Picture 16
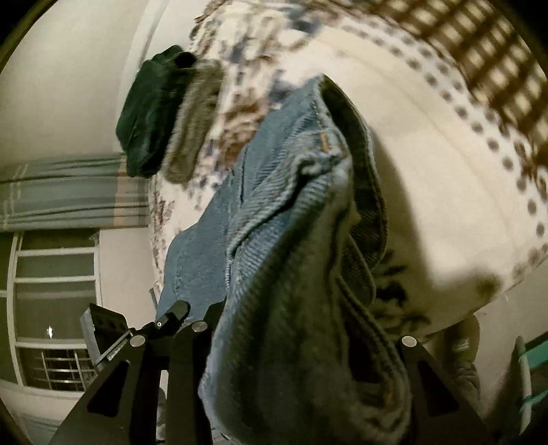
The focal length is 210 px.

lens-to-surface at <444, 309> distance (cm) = 12
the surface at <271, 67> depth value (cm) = 23
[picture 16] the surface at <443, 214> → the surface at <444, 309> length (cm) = 8
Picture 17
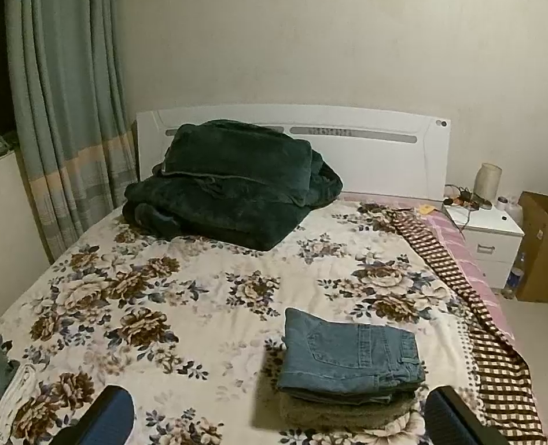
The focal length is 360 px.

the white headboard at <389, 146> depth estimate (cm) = 176
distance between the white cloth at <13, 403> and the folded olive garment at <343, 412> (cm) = 84
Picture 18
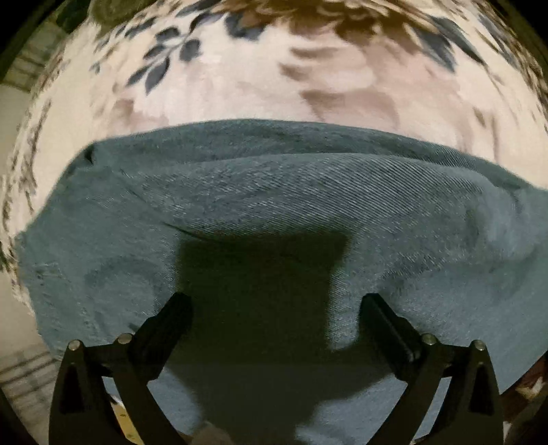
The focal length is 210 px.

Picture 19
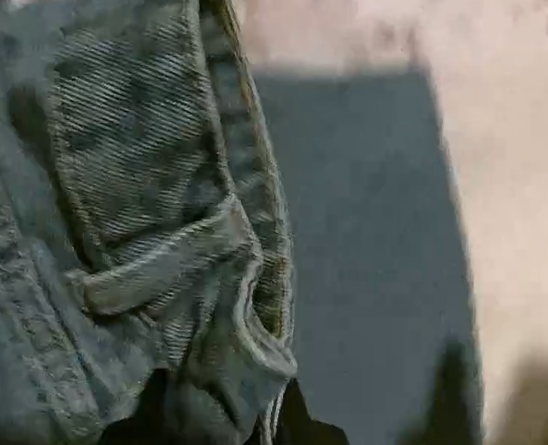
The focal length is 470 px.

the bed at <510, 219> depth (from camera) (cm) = 20
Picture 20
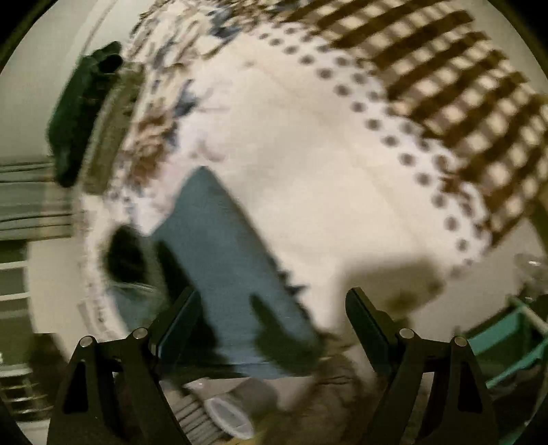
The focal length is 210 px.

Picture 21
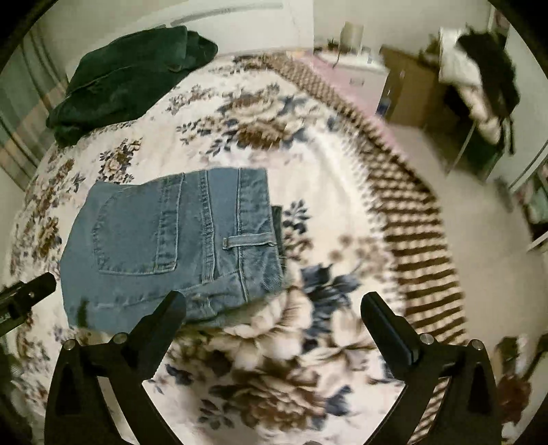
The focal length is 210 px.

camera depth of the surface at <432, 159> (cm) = 100
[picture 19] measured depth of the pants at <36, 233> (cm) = 13
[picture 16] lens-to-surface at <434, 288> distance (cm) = 13
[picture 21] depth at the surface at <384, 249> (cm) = 39
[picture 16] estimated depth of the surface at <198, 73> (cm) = 34
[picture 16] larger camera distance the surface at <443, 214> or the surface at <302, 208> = surface at <443, 214>
